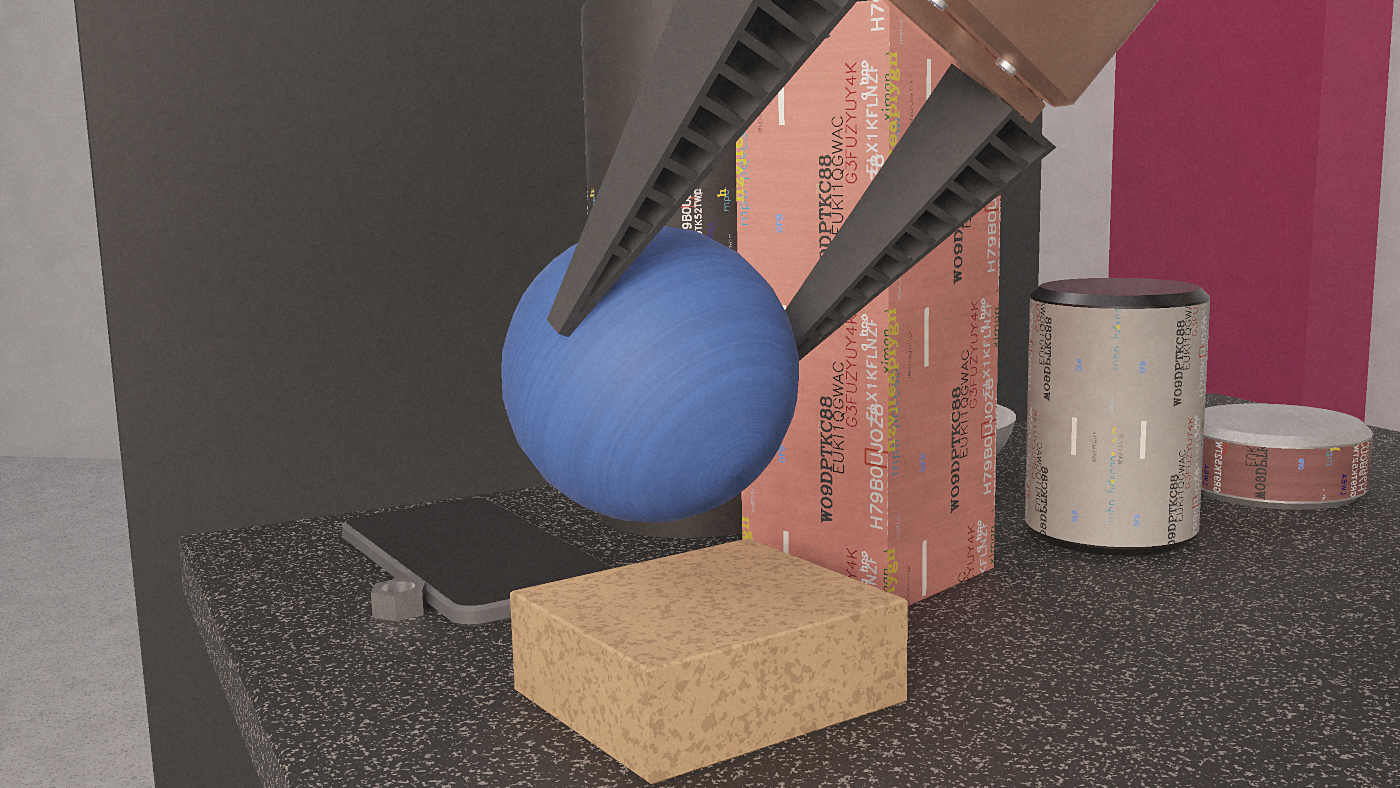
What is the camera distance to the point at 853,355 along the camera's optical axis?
0.512m

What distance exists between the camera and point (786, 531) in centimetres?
54.8

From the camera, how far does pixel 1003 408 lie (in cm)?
71.7

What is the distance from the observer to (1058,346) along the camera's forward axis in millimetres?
581

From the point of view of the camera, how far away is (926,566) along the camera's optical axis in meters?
0.535

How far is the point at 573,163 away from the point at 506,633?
45.9 centimetres

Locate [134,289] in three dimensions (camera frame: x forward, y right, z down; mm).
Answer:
(799, -324, -60)

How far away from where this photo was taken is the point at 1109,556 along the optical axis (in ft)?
1.922

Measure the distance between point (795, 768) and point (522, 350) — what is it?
0.170 metres

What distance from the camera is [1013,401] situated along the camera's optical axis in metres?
1.098

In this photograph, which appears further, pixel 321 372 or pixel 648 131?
pixel 321 372

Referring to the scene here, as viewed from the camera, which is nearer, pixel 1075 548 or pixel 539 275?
pixel 539 275

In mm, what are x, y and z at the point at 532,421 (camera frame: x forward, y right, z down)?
(293, -35, 6)

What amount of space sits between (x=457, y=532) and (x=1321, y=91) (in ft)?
7.455

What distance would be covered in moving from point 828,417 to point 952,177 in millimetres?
215

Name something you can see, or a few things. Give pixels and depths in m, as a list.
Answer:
- phone [467, 555]: 0.579 m
- ball [654, 382]: 0.281 m

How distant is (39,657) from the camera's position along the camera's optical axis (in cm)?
218.7
